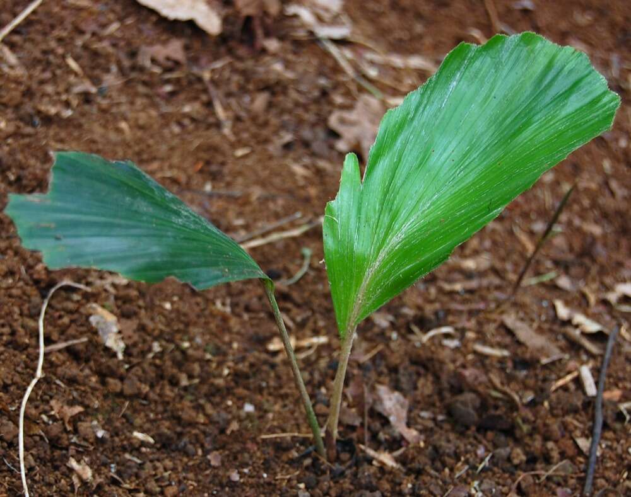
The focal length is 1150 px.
Q1. How long is it, the wood chip located at <530, 337>? Reply in plain English.
A1. At its longest, the wood chip located at <530, 337> measures roughly 0.028 m.

Q2. how long the thin green stem located at <296, 370> in real life
Reply in plain English.
A2. Tip to tip, the thin green stem located at <296, 370> measures about 0.063 m.

Q3. Looking at this photo, what's the depth of the small twig located at <542, 240>? Reply in plain English.
A3. The camera is separated from the small twig located at <542, 240> by 0.471 m.

Q4. I'm about to grab the small twig located at <542, 240>. How wide is it? Reply in plain English.
A4. The span of the small twig located at <542, 240> from edge to edge is 0.002 m.

